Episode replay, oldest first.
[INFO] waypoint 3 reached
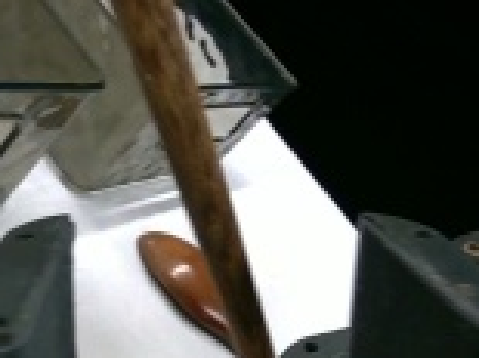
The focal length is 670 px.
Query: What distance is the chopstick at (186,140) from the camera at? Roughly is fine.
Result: ~8 cm
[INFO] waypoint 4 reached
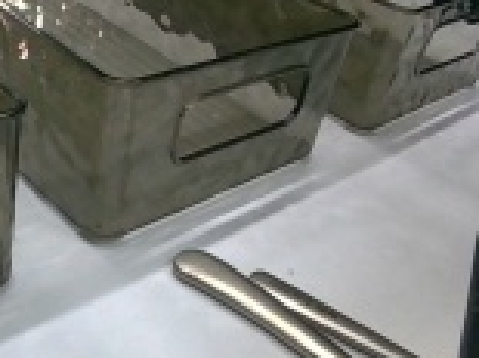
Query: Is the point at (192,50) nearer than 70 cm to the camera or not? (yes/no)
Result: yes
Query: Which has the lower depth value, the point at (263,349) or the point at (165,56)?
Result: the point at (263,349)
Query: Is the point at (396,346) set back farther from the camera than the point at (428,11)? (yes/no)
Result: no
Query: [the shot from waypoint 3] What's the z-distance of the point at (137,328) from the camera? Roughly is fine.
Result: ~29 cm
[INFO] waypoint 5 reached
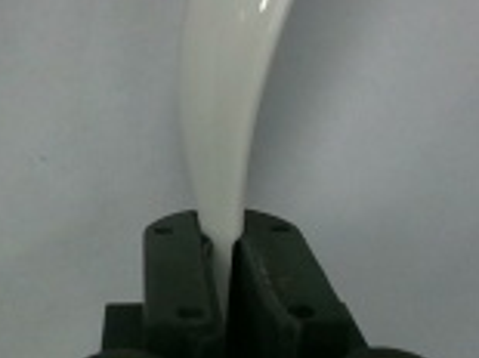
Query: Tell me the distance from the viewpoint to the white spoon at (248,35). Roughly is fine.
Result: ~11 cm
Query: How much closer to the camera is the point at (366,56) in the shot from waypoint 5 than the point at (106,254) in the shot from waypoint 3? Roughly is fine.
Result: 19 cm
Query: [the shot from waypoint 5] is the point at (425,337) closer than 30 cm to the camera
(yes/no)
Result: yes
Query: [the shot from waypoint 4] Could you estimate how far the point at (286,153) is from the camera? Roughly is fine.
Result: ~35 cm
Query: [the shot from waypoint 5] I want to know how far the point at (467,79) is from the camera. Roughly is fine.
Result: ~13 cm
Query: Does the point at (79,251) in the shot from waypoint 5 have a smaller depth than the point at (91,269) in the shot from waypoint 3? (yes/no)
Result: yes
